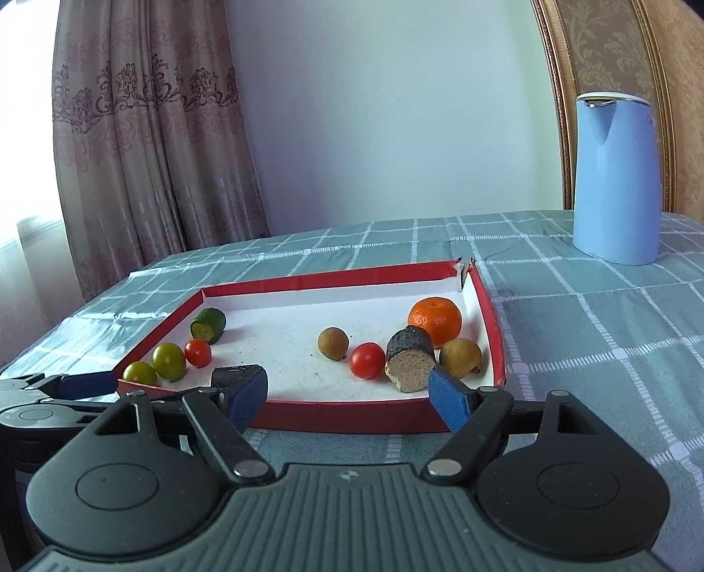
(1) Find the real distance, not the image one, between the light blue kettle at (x=616, y=176) and the red tomato at (x=198, y=352).
Solution: 52.8 centimeters
(2) How far into the scene is the red-rimmed white tray at (x=352, y=416), counting from the camera?
Solution: 18.0 centimeters
(3) So how far away from us is the red tomato at (x=198, y=352) in this picture?
Solution: 28.0 centimeters
(4) Is it the case that the spot at pixel (x=489, y=289) lies farther from the camera than the spot at pixel (x=458, y=319)? Write 1 for yes and 0 for no.
Solution: 1
(5) Tell me the distance from the camera to the light blue kettle at (x=616, y=176).
Solution: 30.1 centimeters
(6) What's the length of the vector from the red-rimmed white tray at (x=352, y=416) to the spot at pixel (x=489, y=289)?
Solution: 22.4 centimeters
(7) What's the depth to the spot at pixel (x=463, y=310)?
Solution: 29.9 centimeters
(8) camera to the spot at pixel (x=334, y=79) distance pls
Solution: 104.7 centimeters
